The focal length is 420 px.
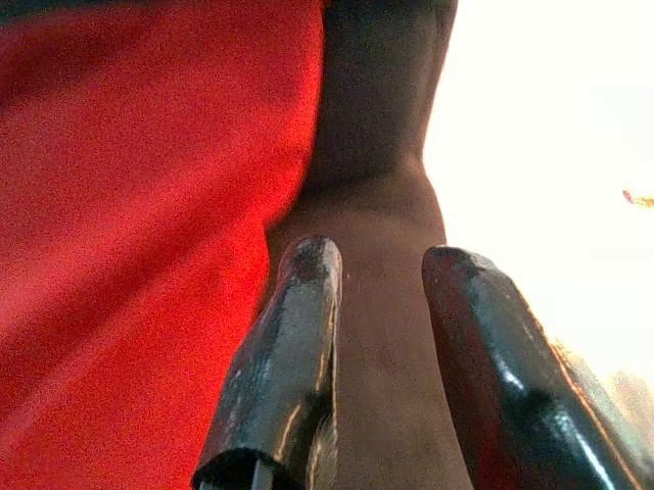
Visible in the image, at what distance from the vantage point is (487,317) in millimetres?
64

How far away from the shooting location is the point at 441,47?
1.438 ft

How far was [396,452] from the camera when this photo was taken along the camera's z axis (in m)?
0.25

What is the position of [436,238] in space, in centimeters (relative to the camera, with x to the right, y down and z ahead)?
(11.5, -0.1, 42.8)

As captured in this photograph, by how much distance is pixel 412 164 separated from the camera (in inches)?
19.75

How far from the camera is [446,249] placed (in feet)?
0.29

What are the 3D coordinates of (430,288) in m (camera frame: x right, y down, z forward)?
(0.023, 0.011, 0.090)

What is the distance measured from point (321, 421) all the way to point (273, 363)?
1.0cm

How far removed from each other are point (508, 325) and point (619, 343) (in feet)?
3.79

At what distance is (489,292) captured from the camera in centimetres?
6.8

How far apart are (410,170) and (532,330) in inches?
17.77

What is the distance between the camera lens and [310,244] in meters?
0.09

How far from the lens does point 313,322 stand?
0.06m

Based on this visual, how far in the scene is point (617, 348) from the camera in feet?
3.15

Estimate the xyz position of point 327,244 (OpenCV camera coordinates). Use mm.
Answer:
(0, 1, 86)
